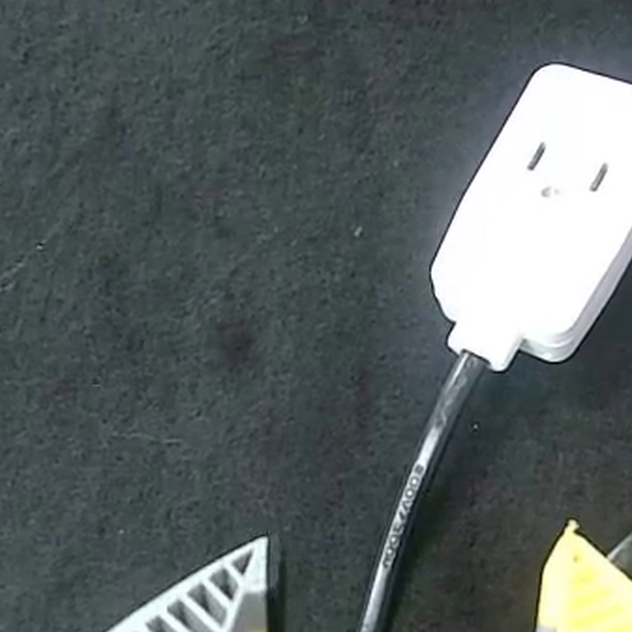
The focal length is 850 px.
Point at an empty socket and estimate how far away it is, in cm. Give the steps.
Position in the image: (559, 209)
Endpoints: (478, 357), (622, 84)
Size in pixels = √((622 - 478)² + (357 - 84)²) = 309 px
True size ≈ 5.5 cm
Distance from the camera = focal length · true size / size in pixels = 850 · 5.5 / 309 = 15.1 cm
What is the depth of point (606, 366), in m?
0.159
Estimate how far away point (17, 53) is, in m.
0.218
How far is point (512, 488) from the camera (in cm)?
15.7
